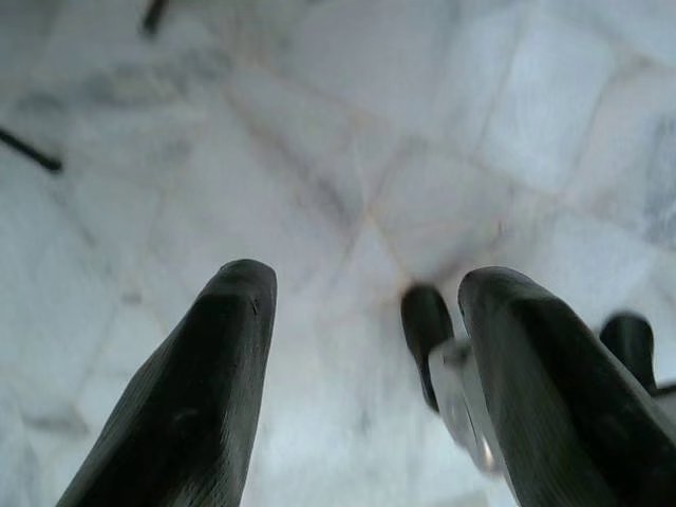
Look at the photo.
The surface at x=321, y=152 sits 66.7 cm from the camera.
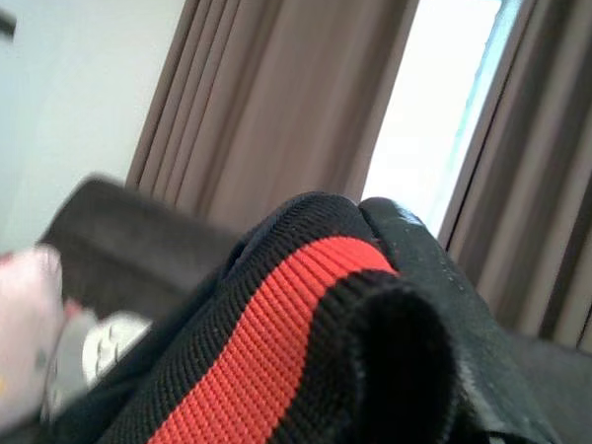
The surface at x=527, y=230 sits 110.6 cm from the camera.
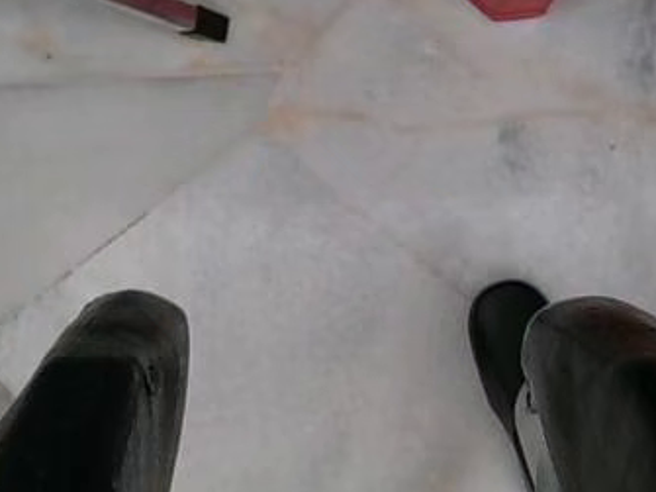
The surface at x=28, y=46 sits 68.6 cm from the camera.
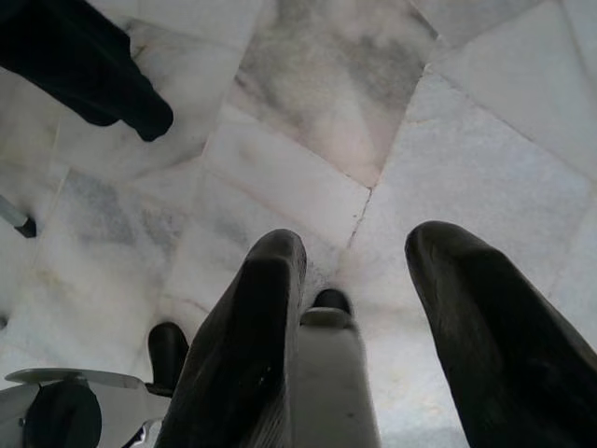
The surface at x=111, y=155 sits 71.2 cm from the camera.
